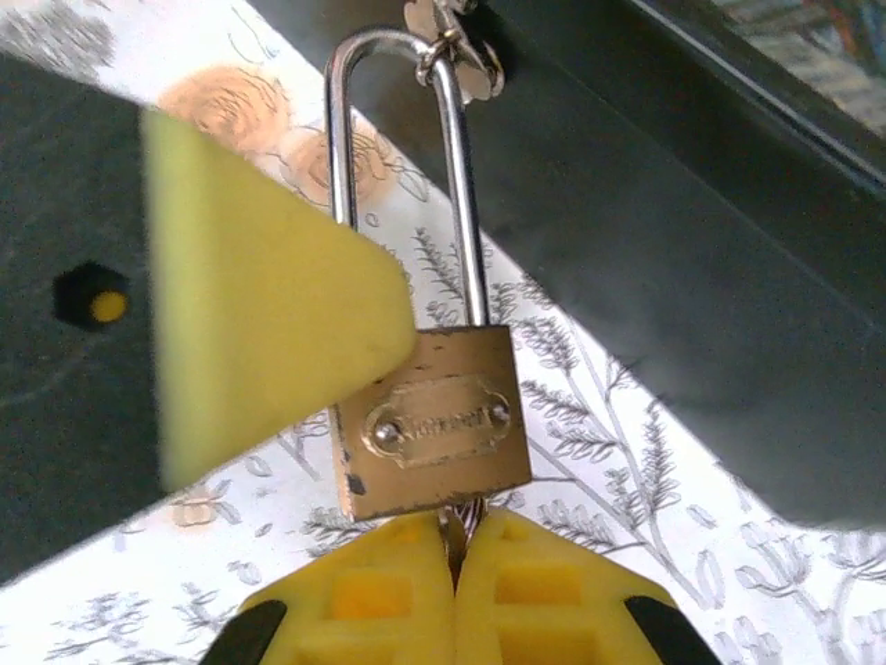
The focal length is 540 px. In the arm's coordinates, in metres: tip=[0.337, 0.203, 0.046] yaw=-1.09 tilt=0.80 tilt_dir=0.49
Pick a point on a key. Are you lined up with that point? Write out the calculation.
Key: pixel (458, 525)
Going straight down, the gripper lands at: (454, 538)
Offset right in the picture ≈ 0.000 m
Offset up in the picture ≈ 0.002 m
Picture right, in the arm's axes = (cos(yaw), sin(yaw)) = (cos(-1.09), sin(-1.09)) = (0.462, -0.887)
Picture up, in the arm's axes = (-sin(yaw), cos(yaw)) = (0.887, 0.462)
Move = offset right × picture right + offset up × picture up = 0.000 × (0.462, -0.887) + 0.002 × (0.887, 0.462) = (0.002, 0.001) m
Target = tip + move = (0.337, 0.203) + (0.002, 0.001) = (0.339, 0.204) m
Length of the move = √(0.002² + 0.001²) = 0.002 m
Lined up (within 0.02 m)? 0.002 < 0.02, so yes
